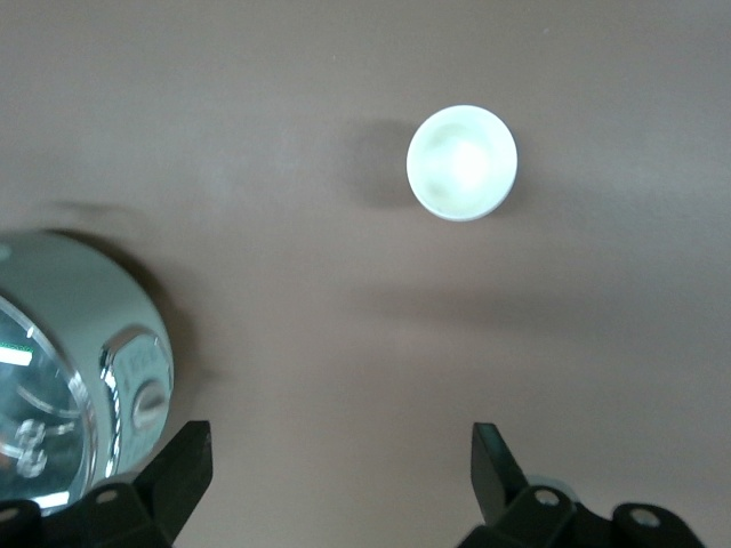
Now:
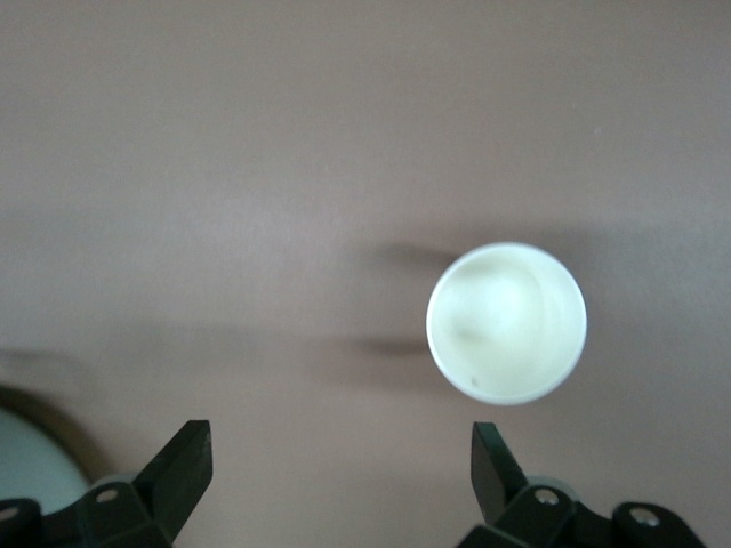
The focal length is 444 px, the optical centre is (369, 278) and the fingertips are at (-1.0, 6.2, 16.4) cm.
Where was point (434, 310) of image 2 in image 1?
[412, 162]
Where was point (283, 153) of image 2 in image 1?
[301, 45]
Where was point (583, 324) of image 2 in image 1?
[514, 162]
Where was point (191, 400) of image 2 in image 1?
[228, 242]
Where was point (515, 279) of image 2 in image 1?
[471, 140]
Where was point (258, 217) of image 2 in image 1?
[280, 97]
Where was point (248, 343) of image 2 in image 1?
[273, 197]
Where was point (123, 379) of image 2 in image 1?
[174, 226]
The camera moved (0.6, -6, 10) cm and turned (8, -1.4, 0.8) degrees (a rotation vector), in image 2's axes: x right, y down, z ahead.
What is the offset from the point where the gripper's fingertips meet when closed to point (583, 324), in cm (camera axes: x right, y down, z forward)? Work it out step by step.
Same point in image 1: (514, 162)
Lens distortion: small
With the camera's turn undone = (514, 162) rotated by (-8, 1.4, -0.8) degrees = (521, 224)
Shift in y = 224 - 324 = -100 px
Pixels from centre = 224 - 278 = -54 px
Depth = (focal length * move down - pixels from centre * move ahead) / shift = (444 * (-6) - (-54) * 10) / (-100) = (-2664 - (-540)) / (-100) = -2124 / (-100) = 21.2 cm
Right of the camera = (x - centre x) * depth / focal length = (583 - 369) * 21.2 / 444 = 10.2 cm
Down from the camera = (y - centre y) * depth / focal length = (324 - 278) * 21.2 / 444 = 2.2 cm
Offset = (right, down, depth) - fingertips = (10.2, 2.2, 21.2) - (-1.0, 6.2, 16.4) = (11.2, -4.0, 4.8) cm
Between the fingers? no
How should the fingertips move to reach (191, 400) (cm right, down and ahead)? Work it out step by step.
Same point in image 1: (228, 242)
Lens distortion: small
With the camera's turn undone = (228, 242) rotated by (-8, 1.4, -0.8) degrees = (240, 306)
Shift in y = 306 - 400 = -94 px
Pixels from centre = 306 - 278 = 28 px
Depth = (focal length * move down - pixels from centre * move ahead) / shift = (444 * (-6) - 28 * 10) / (-94) = (-2664 - 280) / (-94) = -2944 / (-94) = 31.3 cm
Right of the camera = (x - centre x) * depth / focal length = (191 - 369) * 31.3 / 444 = -12.5 cm
Down from the camera = (y - centre y) * depth / focal length = (400 - 278) * 31.3 / 444 = 8.6 cm
Offset = (right, down, depth) - fingertips = (-12.5, 8.6, 31.3) - (-1.0, 6.2, 16.4) = (-11.5, 2.4, 14.9) cm
Between the fingers? no
